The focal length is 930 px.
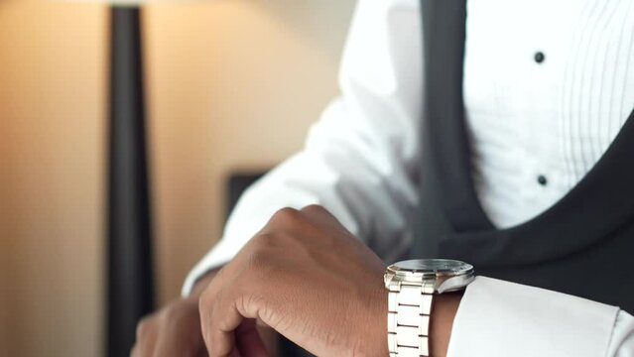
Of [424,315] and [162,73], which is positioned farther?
[162,73]

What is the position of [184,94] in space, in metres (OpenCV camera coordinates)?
(-0.31, -0.20, 2.17)

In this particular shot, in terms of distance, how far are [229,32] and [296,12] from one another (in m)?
0.16

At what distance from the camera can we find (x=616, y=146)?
28.9 inches

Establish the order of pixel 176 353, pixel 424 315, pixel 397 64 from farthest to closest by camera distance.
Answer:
1. pixel 397 64
2. pixel 176 353
3. pixel 424 315

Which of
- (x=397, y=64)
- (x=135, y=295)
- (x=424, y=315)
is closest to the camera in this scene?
(x=424, y=315)

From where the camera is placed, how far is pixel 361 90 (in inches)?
41.0

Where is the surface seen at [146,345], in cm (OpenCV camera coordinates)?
(-16, 15, 85)

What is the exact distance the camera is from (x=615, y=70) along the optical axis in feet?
2.55

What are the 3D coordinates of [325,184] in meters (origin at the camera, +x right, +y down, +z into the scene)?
(0.01, 0.01, 0.97)

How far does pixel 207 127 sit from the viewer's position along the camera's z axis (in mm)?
2186

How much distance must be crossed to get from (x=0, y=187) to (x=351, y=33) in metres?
1.22

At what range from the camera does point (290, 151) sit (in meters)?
2.19

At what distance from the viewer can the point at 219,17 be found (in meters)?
2.13

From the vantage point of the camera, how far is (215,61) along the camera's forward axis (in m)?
2.15

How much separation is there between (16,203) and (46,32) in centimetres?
39

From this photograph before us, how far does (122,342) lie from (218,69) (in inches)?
25.8

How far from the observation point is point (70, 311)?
2.19m

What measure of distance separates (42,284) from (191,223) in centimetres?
37

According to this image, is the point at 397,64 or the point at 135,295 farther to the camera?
the point at 135,295

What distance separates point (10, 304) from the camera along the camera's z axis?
212cm

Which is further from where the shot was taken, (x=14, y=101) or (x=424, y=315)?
(x=14, y=101)

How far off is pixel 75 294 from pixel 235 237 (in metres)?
1.33
